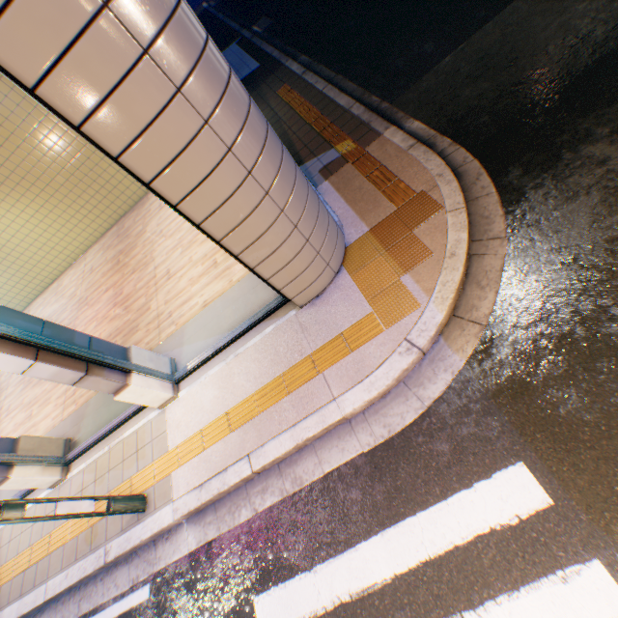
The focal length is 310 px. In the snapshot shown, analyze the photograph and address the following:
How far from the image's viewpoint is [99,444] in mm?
5602

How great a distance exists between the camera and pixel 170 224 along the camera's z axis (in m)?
8.04

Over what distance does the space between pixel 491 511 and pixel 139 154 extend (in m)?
4.22

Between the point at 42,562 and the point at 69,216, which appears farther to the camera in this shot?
the point at 69,216

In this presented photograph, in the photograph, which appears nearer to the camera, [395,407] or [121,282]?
[395,407]

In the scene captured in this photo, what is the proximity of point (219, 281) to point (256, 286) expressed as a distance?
1.01m

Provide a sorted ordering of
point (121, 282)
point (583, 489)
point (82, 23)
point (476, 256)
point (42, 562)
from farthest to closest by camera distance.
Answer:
point (121, 282) → point (42, 562) → point (476, 256) → point (583, 489) → point (82, 23)

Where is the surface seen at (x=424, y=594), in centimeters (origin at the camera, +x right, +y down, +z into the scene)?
(101, 251, 272)

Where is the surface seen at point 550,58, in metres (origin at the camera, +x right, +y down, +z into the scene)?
(3.49, -3.61, 4.46)

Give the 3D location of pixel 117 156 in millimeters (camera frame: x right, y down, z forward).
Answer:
(-1487, -1180, 2396)

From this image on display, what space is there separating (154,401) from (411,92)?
7046 millimetres

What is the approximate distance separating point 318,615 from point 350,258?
4.05m

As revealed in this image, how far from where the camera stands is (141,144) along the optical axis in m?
2.39

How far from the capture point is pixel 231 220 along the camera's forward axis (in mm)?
3123

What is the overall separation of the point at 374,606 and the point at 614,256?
408cm

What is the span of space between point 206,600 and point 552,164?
6691 mm

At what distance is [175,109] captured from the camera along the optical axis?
93.1 inches

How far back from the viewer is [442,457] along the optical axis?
3.08 m

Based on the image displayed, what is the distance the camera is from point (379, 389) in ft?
11.4

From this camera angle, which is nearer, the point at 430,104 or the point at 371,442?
the point at 371,442

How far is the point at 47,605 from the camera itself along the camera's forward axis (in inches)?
191

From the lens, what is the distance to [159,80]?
7.32 ft

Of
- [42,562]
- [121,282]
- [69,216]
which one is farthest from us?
[69,216]
